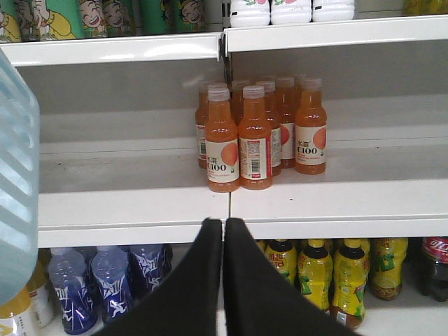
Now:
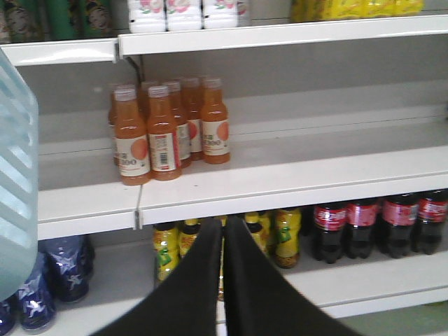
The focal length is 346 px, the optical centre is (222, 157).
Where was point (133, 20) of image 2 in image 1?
[235, 13]
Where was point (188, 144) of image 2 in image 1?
[279, 150]
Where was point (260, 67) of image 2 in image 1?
[366, 65]
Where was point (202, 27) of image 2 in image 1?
[311, 20]
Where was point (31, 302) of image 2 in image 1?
[113, 302]
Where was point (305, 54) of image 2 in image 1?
[423, 50]
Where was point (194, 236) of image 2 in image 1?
[282, 254]
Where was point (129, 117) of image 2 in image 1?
[221, 119]
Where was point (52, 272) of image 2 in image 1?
[134, 273]
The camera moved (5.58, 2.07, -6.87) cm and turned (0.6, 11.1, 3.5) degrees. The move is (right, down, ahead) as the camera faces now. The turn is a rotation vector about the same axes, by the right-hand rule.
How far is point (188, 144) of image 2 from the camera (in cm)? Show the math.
In image 1: (279, 150)
Lens distortion: small
Corrected for the turn = (279, 150) rotated by (-0.6, -11.1, -3.5) degrees = (211, 152)
Shift in x = 211 - 188 = 23 px
Pixels from centre = 211 - 222 = -11 px
Depth = (focal length * move right - pixels from centre * move ahead) / shift = (346 * 5.58 - (-11) * (-6.87)) / 23 = (1930.68 - 75.57) / 23 = 1855.11 / 23 = 80.7 cm
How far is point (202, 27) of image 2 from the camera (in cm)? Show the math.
In image 1: (311, 20)
Lens distortion: small
Corrected for the turn = (311, 20) rotated by (-0.6, -11.1, -3.5) degrees = (234, 25)
Shift in x = 234 - 202 = 32 px
Pixels from centre = 234 - 222 = 12 px
Depth = (focal length * move right - pixels from centre * move ahead) / shift = (346 * 5.58 - 12 * (-6.87)) / 32 = (1930.68 - (-82.44)) / 32 = 2013.12 / 32 = 62.9 cm
